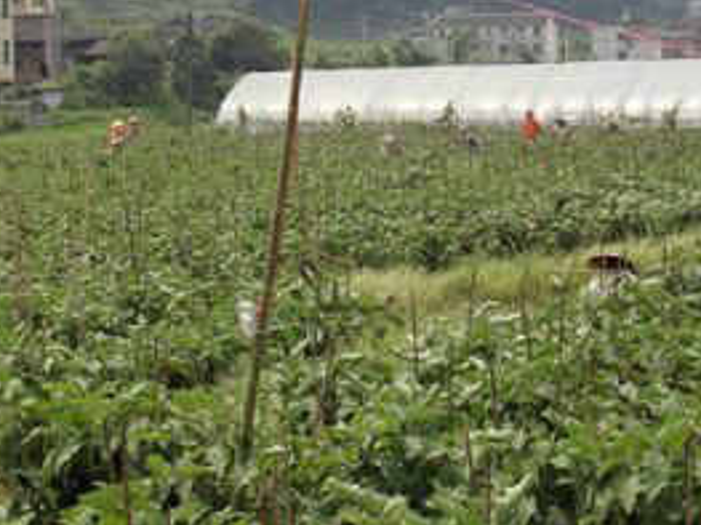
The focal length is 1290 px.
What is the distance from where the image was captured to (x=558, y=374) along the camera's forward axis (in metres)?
5.63

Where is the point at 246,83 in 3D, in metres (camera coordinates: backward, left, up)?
(-37.67, 3.04, 5.25)

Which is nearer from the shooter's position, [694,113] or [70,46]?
[694,113]

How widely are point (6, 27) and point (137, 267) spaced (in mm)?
41932

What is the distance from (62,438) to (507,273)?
6817 mm

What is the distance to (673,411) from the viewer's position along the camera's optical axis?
4.79 meters

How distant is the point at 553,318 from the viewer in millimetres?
7155

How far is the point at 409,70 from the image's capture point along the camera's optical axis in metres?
36.4

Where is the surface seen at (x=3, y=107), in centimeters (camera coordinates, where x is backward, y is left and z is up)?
(-4663, 1246, 559)

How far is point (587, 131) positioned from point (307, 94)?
1178cm

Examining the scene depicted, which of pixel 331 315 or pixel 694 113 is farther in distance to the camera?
pixel 694 113

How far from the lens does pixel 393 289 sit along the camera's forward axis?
10.9 meters

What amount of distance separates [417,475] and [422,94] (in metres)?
30.5

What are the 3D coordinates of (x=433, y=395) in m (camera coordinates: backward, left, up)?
(-5.22, -0.33, -0.53)

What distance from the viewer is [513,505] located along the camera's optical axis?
3.96 meters

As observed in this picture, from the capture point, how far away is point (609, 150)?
22.0 m

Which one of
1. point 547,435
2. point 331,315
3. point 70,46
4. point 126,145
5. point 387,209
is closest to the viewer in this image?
point 547,435

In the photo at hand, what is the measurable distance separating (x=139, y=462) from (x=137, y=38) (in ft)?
150

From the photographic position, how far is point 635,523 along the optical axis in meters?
4.63

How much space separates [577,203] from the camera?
50.2 ft

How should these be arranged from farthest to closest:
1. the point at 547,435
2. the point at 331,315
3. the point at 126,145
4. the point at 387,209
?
the point at 126,145, the point at 387,209, the point at 331,315, the point at 547,435

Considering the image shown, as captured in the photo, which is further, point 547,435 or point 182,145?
point 182,145

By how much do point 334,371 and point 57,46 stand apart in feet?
196
